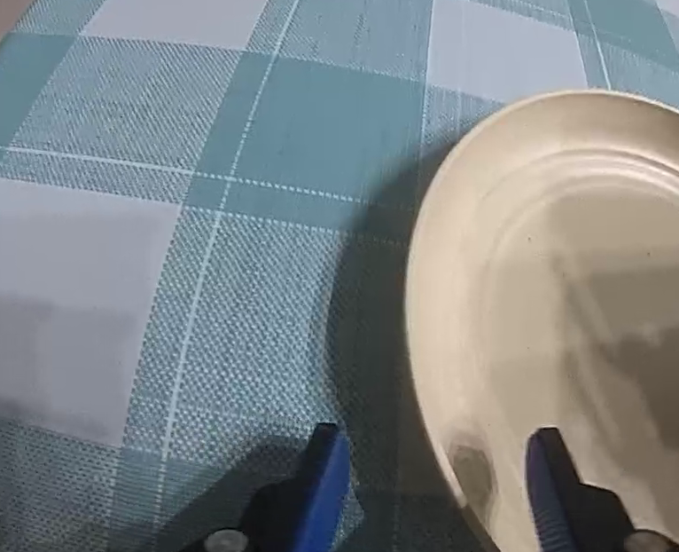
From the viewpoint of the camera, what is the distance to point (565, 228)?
0.19m

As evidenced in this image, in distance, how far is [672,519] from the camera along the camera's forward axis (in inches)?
5.74

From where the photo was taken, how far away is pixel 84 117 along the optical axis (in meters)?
0.20

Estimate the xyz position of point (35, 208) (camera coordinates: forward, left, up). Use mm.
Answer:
(175, 112, 25)

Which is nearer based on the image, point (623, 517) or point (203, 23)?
point (623, 517)

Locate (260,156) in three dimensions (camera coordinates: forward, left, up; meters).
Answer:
(0.195, 0.030, 0.044)

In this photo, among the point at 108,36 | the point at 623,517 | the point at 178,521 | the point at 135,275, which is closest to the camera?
the point at 623,517

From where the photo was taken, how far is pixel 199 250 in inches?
6.88

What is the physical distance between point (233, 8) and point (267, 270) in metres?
0.14

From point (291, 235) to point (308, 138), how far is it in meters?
0.04

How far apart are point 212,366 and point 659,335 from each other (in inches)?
6.26

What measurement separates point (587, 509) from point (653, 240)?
0.15 m

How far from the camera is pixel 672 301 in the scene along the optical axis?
183mm

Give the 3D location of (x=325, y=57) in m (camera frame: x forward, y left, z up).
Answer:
(0.224, 0.009, 0.096)

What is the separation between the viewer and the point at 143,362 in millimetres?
156

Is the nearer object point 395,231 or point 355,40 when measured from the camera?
point 395,231

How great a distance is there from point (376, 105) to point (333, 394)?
12.0 centimetres

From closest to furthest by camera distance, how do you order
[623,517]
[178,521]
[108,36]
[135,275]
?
[623,517]
[178,521]
[135,275]
[108,36]

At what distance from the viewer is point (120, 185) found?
183 mm

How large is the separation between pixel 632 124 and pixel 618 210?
38 mm

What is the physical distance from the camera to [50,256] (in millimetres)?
167

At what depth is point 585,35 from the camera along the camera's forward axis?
0.868ft
